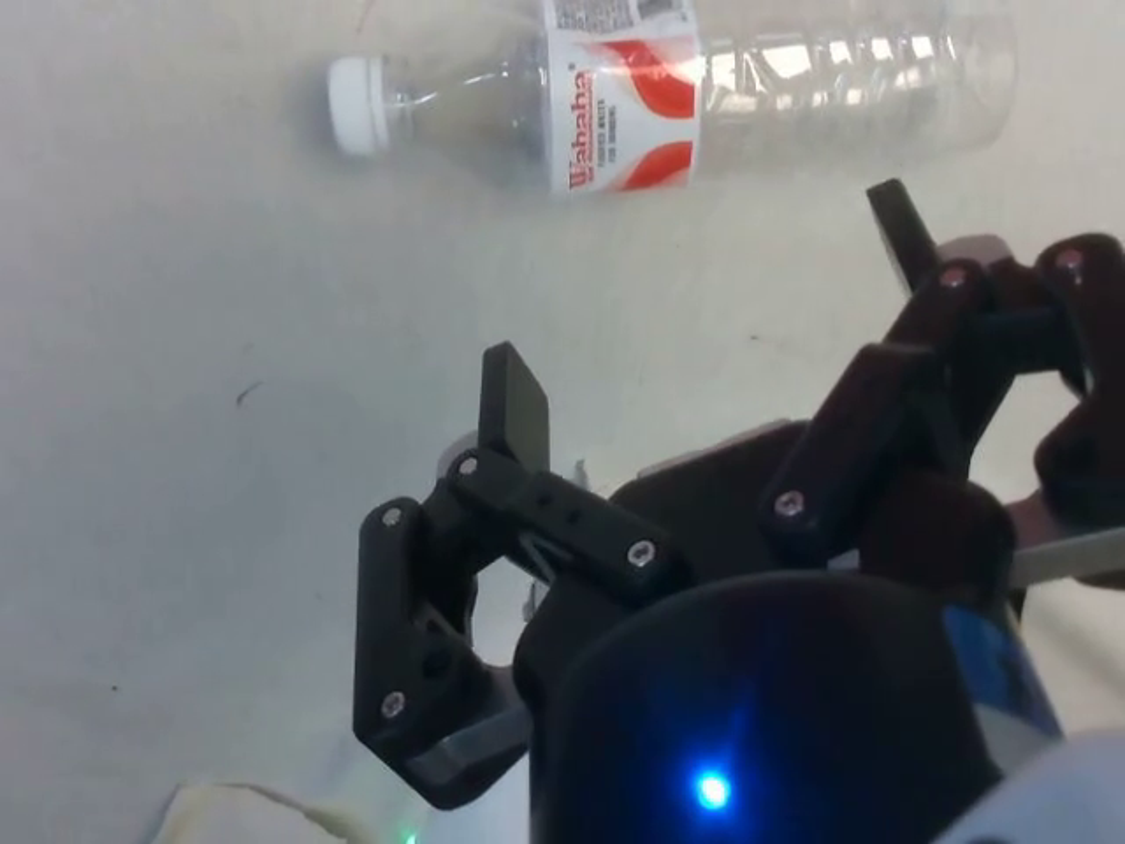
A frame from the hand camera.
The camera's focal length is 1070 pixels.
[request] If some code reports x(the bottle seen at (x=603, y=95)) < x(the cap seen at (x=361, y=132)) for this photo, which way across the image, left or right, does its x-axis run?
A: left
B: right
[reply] A
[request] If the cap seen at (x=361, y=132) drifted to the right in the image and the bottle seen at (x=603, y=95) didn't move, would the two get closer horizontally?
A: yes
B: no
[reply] A
